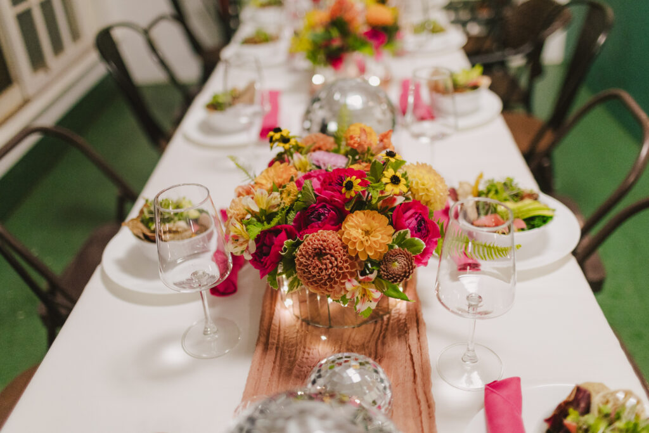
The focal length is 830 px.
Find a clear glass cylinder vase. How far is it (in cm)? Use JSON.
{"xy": [328, 309], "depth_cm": 111.2}
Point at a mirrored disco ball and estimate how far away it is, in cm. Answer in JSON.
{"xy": [349, 107], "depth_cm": 140.2}
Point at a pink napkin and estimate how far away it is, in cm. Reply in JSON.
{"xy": [271, 113], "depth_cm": 174.0}
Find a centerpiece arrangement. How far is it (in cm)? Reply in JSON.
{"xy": [339, 217], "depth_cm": 105.9}
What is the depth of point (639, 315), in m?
2.00
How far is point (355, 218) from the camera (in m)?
1.03
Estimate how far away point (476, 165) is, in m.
1.50
